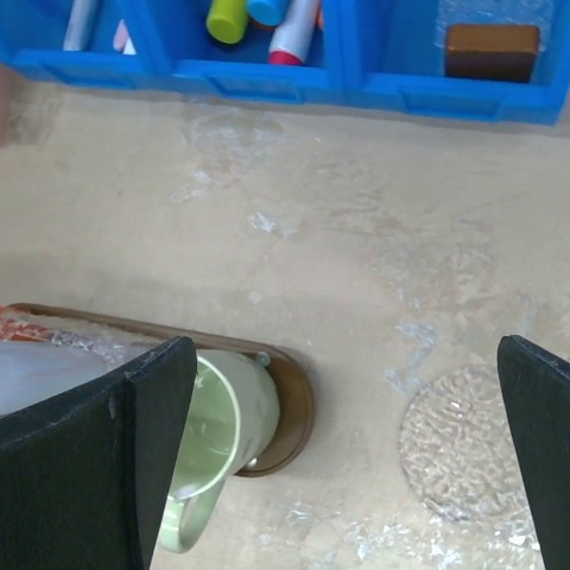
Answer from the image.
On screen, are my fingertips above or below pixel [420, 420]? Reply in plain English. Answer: The fingertips appear above pixel [420, 420] in the photo.
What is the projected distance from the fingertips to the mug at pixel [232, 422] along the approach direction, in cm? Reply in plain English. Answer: Something like 5.8 centimeters.
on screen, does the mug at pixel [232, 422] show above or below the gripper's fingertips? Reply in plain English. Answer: The mug at pixel [232, 422] appears below the gripper's fingertips in the 2D image.
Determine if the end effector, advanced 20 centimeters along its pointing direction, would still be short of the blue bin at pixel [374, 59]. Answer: yes
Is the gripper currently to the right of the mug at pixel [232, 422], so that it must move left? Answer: yes
